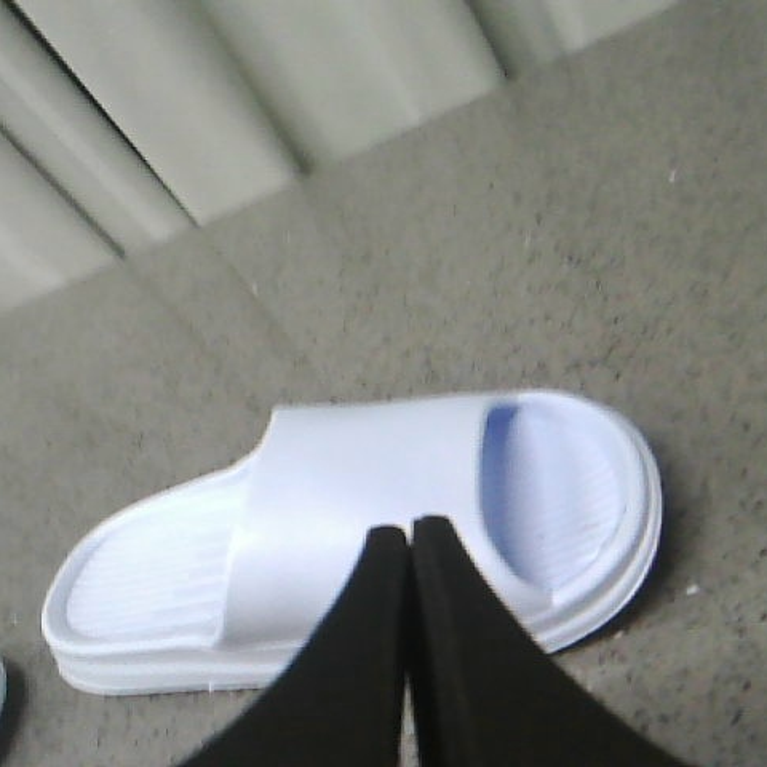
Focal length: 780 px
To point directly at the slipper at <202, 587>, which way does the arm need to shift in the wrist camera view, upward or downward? down
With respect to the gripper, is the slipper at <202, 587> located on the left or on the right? left
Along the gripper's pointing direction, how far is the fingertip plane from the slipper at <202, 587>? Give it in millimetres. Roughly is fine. 134 mm
